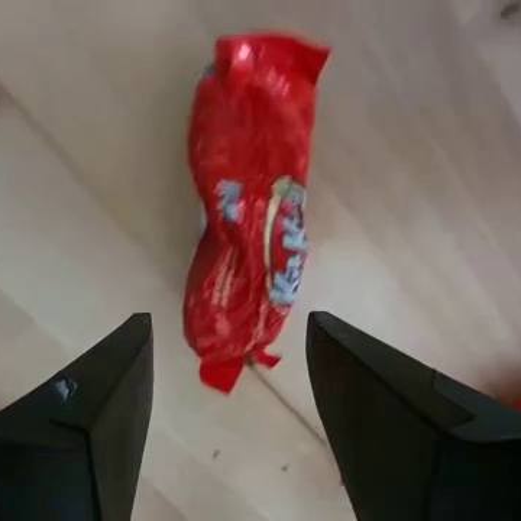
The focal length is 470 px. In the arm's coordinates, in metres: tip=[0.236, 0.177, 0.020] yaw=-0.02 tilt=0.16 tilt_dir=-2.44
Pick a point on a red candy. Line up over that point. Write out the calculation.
Red candy: pixel (252, 275)
Spot straight below the gripper: (243, 325)
Gap right in the image ≈ 0.002 m
Gap up in the image ≈ 0.014 m
Image right, in the arm's axes = (cos(yaw), sin(yaw)) = (cos(-0.02), sin(-0.02)) = (1.000, -0.020)
Image up, in the arm's axes = (-sin(yaw), cos(yaw)) = (0.020, 1.000)
Move = gap right * image right + gap up * image up = 0.002 * (1.000, -0.020) + 0.014 * (0.020, 1.000) = (0.002, 0.014) m
Goal = tip + move = (0.236, 0.177) + (0.002, 0.014) = (0.238, 0.191) m
Length of the move = sqrt(0.002^2 + 0.014^2) = 0.014 m
Lined up already (within 0.02 m)? 0.014 < 0.02, so yes
